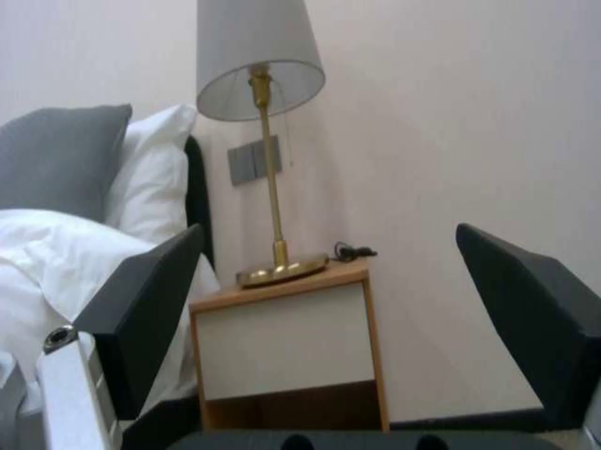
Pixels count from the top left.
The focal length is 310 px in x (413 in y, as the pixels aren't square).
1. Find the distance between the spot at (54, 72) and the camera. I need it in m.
1.161 metres.
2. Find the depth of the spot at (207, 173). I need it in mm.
1017 millimetres.
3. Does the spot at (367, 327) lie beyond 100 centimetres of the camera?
No.
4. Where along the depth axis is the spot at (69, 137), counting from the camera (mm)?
723 millimetres.
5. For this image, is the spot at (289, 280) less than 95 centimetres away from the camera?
Yes.
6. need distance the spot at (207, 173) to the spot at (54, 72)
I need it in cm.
71.5 centimetres.
